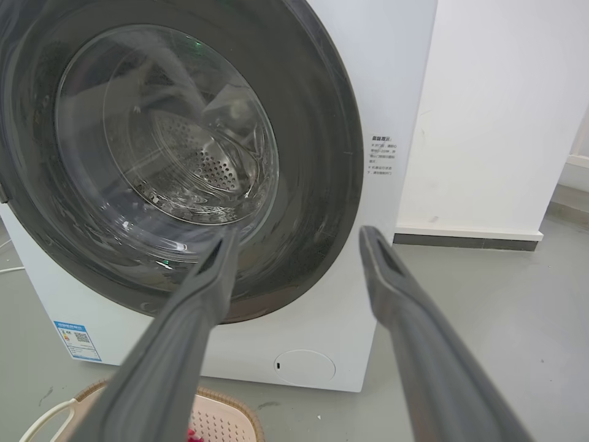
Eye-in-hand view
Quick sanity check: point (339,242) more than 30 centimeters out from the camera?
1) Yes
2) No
1)
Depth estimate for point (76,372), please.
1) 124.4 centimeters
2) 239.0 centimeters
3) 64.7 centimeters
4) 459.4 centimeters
3)
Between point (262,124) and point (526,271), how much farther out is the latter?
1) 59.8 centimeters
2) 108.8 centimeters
1)
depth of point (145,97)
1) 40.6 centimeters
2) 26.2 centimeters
1)
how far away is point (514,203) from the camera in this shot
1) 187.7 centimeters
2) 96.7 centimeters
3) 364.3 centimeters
2)
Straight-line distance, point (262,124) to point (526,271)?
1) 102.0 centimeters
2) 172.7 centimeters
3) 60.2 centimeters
1)
